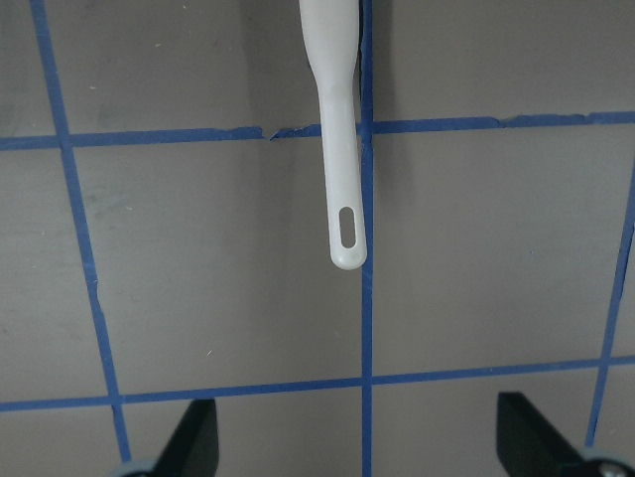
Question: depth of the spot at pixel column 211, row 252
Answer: 39.2cm.

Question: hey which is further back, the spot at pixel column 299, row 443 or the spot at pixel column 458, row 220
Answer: The spot at pixel column 299, row 443.

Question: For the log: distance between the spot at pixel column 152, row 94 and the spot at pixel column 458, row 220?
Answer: 26.9cm.

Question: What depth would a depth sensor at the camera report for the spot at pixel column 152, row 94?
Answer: 35.0cm.

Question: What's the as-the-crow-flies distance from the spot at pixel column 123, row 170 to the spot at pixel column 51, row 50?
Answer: 9.8cm.

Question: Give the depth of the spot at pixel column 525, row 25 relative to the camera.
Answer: 35.2cm.

